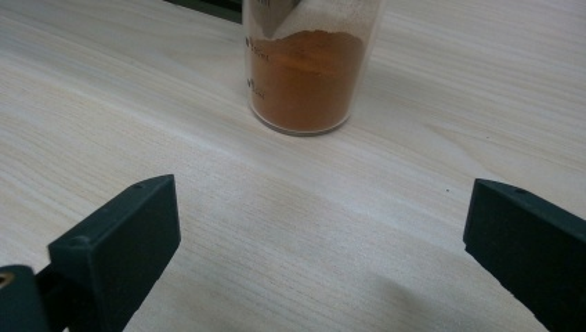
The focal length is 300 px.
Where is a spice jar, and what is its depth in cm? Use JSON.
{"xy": [308, 65], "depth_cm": 16.2}
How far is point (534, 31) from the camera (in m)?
0.320
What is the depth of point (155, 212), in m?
0.076
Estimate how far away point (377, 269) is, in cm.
14.8
